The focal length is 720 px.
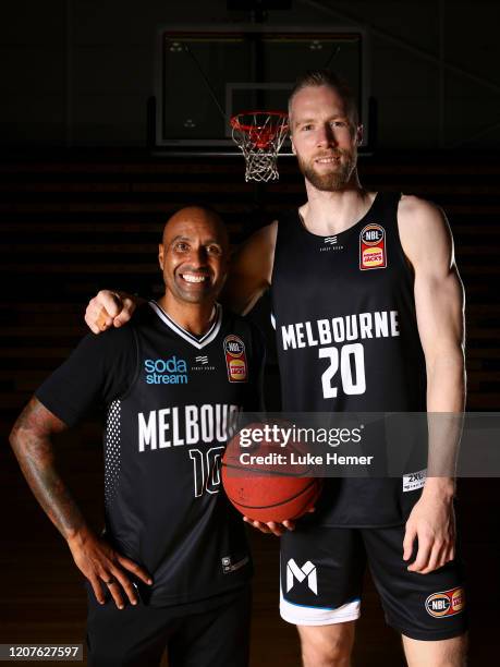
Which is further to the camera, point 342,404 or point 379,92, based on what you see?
point 379,92

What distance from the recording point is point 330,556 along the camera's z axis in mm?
2049

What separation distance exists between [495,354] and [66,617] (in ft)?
21.0

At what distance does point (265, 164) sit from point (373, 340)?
4608 mm

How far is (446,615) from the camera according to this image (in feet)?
6.46

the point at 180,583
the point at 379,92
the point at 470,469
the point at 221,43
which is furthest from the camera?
the point at 379,92

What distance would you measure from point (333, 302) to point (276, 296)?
0.19 metres

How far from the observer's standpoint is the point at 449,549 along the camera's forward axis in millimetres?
1933

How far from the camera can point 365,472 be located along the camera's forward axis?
2029 millimetres

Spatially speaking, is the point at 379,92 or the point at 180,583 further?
the point at 379,92

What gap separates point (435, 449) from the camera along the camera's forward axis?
1940 millimetres

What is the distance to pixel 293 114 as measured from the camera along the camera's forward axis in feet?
7.06

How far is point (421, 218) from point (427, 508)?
2.63 ft

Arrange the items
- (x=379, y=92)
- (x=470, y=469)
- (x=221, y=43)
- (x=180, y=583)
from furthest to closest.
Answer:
(x=379, y=92) > (x=221, y=43) > (x=470, y=469) > (x=180, y=583)

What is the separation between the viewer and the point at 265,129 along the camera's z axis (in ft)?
19.0

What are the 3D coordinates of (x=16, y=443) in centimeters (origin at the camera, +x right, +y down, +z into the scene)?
(-59, 28, 181)

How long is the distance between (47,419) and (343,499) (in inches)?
33.4

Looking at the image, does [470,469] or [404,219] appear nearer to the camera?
[404,219]

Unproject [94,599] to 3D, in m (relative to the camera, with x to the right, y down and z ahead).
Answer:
(-0.40, 0.68, 1.83)

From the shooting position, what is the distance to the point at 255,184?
8367 mm

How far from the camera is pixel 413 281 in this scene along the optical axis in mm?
2045

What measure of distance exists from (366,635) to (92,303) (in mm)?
2117

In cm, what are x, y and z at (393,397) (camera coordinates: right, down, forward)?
(41, 18, 204)
